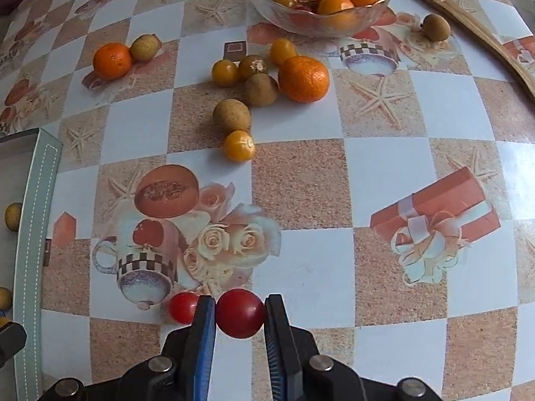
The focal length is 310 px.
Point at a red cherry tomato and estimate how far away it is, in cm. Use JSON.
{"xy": [238, 310], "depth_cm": 11.3}
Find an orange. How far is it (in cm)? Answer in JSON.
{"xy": [302, 74], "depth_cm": 18.5}
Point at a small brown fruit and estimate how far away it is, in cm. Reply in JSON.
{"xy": [260, 88], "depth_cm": 20.0}
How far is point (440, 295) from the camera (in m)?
0.168
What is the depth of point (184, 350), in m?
0.085
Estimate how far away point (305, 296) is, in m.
0.189
